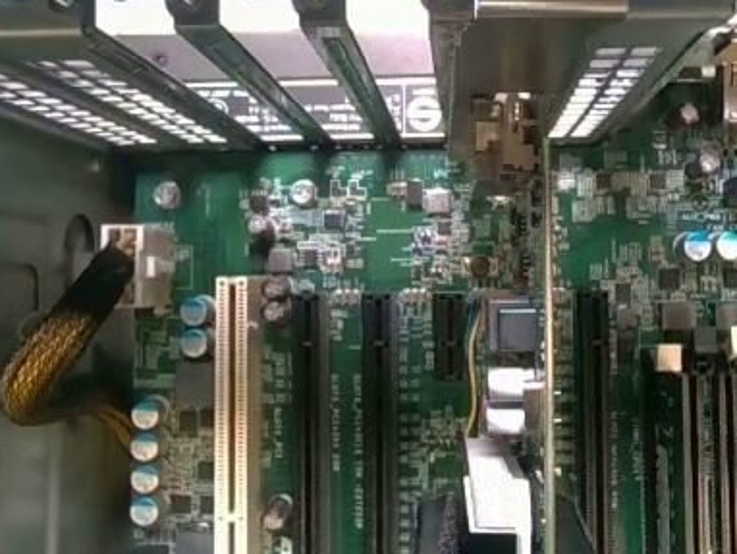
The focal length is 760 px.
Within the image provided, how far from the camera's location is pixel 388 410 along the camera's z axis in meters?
0.22

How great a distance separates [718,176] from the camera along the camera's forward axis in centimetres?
21.5

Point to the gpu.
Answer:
(543, 340)

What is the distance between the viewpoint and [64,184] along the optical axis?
0.699 feet

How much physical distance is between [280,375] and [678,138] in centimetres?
13.8

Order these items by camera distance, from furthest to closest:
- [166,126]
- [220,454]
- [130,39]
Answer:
[220,454], [166,126], [130,39]

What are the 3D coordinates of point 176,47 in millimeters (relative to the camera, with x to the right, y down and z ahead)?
(-35, -42, 140)

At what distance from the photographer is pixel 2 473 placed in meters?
0.19

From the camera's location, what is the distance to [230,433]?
22.1 centimetres

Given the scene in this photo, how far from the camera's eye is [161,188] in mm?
236

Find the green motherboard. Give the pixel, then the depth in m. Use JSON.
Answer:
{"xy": [730, 248], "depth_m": 0.206}

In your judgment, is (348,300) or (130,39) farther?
(348,300)

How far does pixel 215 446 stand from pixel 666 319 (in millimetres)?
138

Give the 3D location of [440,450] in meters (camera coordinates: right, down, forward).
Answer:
(0.022, 0.051, 0.226)

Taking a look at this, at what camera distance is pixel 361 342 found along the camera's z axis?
22.2cm

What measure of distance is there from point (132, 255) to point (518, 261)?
10.6 cm

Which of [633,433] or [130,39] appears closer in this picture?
[130,39]

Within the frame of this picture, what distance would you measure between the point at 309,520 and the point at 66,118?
12.8cm

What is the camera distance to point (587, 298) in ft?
0.70
